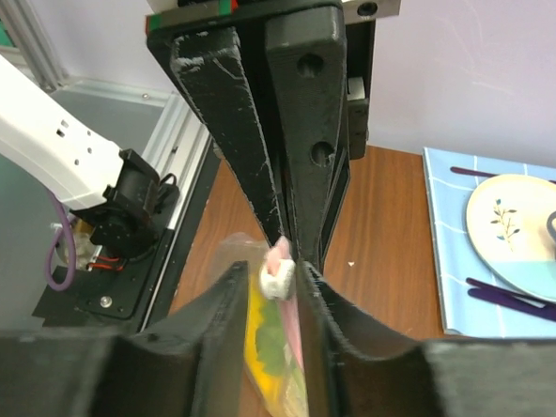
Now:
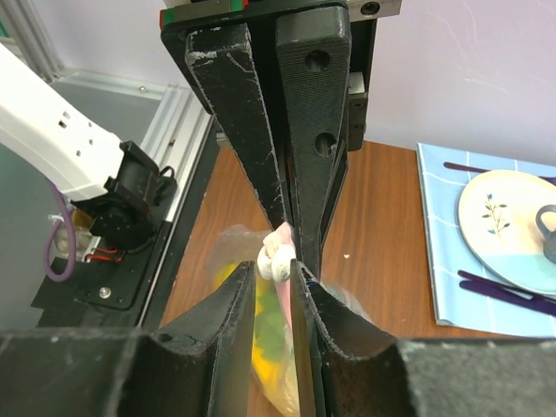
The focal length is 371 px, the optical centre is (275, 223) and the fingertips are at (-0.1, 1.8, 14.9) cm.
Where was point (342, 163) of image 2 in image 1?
[343, 172]
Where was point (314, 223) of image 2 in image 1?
[312, 236]
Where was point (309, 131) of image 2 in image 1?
[305, 140]
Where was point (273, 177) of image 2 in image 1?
[269, 188]
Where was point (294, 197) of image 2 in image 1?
[291, 210]
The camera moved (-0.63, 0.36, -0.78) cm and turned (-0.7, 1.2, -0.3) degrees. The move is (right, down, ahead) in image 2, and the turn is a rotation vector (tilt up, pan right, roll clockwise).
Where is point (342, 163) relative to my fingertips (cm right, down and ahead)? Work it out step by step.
Match in image 1: (343, 172)
Lens distortion: small
Corrected for the turn = (343, 172) rotated by (0.7, -1.2, 0.3) degrees = (335, 168)
Parallax in x = 335 − 342 = -7 px, too small to triangulate
Estimated depth ≈ 19.3 cm
Right of the camera = (x − centre x) × depth / focal length = (342 − 275) × 19.3 / 371 = 3.5 cm
Down from the camera = (y − centre y) × depth / focal length = (163 − 223) × 19.3 / 371 = -3.1 cm
From the fingertips = (right, down, depth) − fingertips = (3.5, -3.1, 19.3) − (-0.1, 1.8, 14.9) = (3.6, -4.9, 4.4) cm
Between the fingers? no
